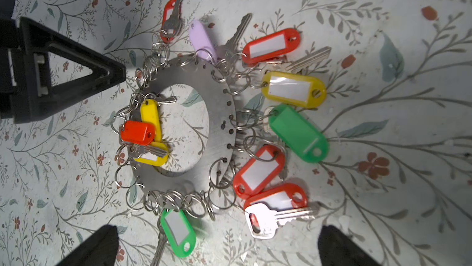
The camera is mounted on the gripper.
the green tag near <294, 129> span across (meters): 0.02
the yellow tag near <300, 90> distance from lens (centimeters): 16
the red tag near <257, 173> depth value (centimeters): 16
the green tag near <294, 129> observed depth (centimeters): 15
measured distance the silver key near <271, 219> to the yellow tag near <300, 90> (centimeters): 9
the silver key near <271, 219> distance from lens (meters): 0.16
